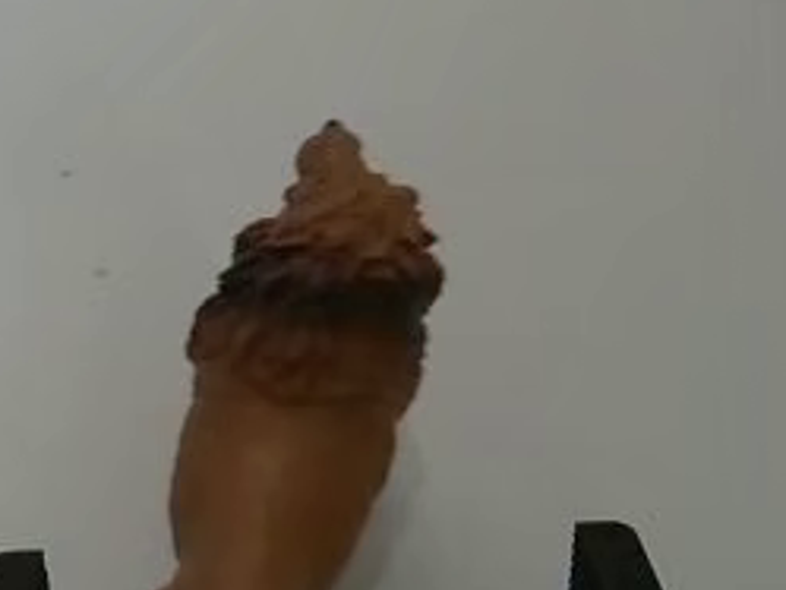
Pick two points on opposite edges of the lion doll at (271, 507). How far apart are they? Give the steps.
Actual span ≈ 2.8 cm
Opposite edges: (172, 474), (361, 537)
Span in the image = √((361 − 172)² + (537 − 474)²) = 199 px
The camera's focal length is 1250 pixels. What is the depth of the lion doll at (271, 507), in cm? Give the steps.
Distance = focal length × actual span / span in the image = 1250 × 2.8 / 199 = 17.6 cm
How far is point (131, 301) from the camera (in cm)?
23.8
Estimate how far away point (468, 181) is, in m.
0.27
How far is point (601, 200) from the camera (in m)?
0.27
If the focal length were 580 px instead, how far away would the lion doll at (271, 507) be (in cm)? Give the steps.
Distance = focal length × actual span / span in the image = 580 × 2.8 / 199 = 8.2 cm
